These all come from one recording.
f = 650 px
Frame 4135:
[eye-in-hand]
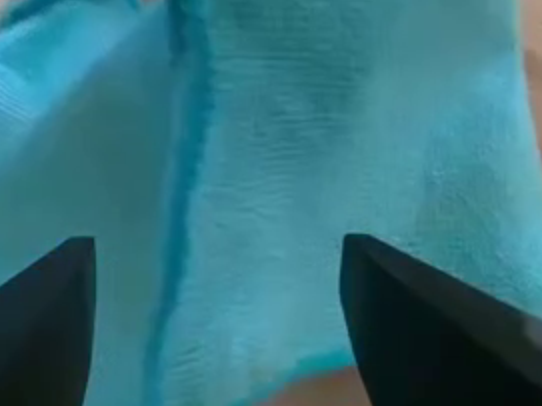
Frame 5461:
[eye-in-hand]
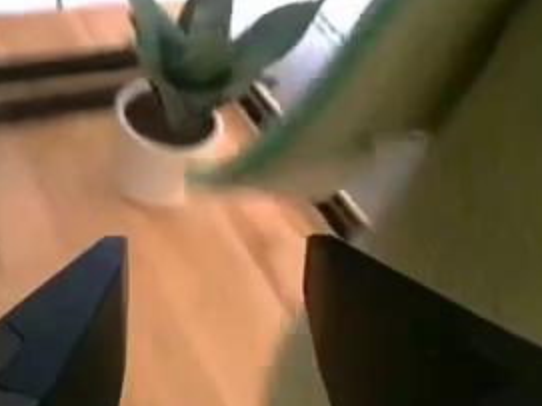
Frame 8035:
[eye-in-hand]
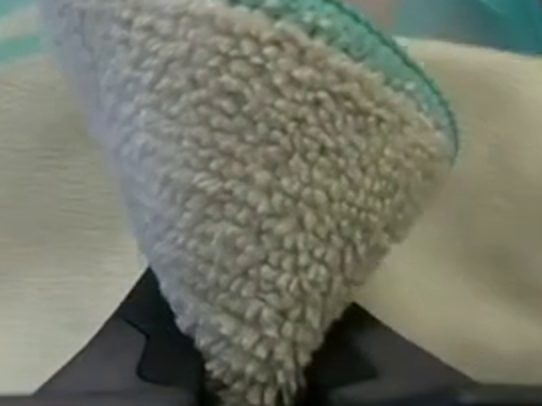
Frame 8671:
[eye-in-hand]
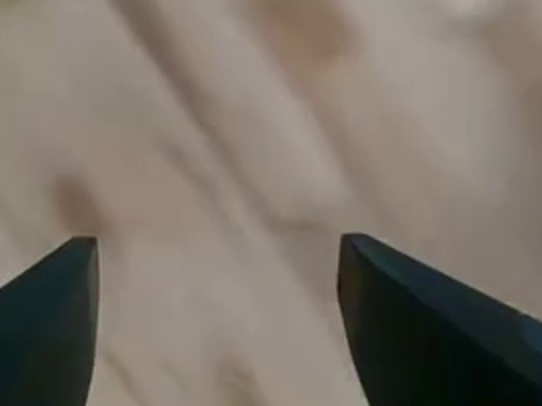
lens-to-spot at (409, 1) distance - 12.0 in
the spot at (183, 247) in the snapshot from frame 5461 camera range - 22.7 in
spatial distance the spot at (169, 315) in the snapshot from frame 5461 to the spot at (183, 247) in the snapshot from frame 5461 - 2.8 in
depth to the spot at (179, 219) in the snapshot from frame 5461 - 23.4 in
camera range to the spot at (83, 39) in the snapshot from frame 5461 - 28.3 in
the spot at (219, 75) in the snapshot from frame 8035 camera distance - 2.8 in
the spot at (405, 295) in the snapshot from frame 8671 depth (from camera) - 3.4 in
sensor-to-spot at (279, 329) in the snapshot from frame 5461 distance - 21.9 in
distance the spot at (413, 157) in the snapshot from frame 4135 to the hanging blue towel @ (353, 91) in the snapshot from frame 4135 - 1.0 in
